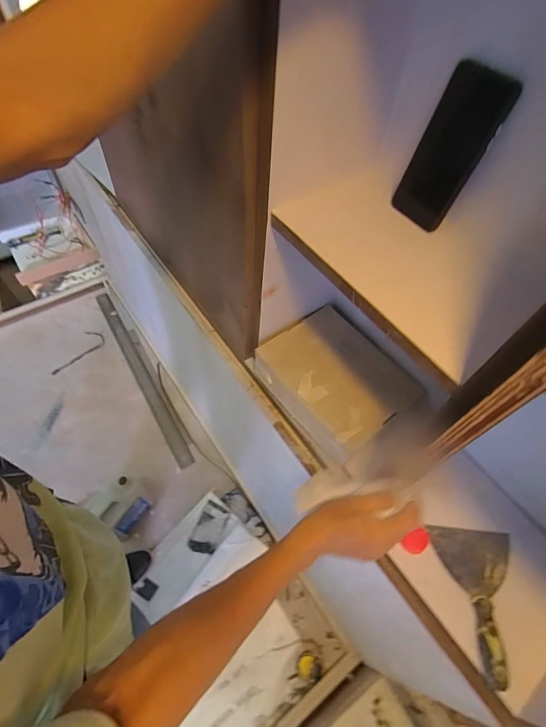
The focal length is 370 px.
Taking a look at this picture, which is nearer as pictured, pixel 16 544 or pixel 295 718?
pixel 16 544

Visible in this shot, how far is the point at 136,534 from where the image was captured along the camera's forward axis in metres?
1.228

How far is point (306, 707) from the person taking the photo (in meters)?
1.001

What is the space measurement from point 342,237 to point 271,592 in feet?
1.511

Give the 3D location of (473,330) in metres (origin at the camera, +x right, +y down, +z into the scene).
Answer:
(0.276, -0.045, 0.505)

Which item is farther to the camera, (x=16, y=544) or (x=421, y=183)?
(x=421, y=183)

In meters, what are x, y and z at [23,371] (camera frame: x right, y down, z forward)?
(-1.041, 0.033, 1.536)

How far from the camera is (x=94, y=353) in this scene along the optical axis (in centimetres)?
161.3

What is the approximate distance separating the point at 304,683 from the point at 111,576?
93.1cm

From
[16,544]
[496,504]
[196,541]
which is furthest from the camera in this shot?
[196,541]

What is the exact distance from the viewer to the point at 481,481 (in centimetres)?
63.4

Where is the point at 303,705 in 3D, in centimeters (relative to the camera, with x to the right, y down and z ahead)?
(8.4, 93.7, 100.6)

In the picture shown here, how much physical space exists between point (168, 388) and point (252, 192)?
45.43 inches

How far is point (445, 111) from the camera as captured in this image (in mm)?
425

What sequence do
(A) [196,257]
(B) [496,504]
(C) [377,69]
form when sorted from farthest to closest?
(A) [196,257] > (B) [496,504] > (C) [377,69]

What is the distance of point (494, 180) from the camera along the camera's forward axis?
448mm

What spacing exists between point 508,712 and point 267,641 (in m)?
0.772

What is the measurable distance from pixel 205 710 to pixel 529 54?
155.4 cm

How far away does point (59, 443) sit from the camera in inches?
54.26

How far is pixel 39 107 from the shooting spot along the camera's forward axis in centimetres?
22.5

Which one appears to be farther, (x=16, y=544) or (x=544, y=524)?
(x=544, y=524)

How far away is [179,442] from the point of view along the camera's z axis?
4.627 feet

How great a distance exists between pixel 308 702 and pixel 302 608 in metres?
0.215
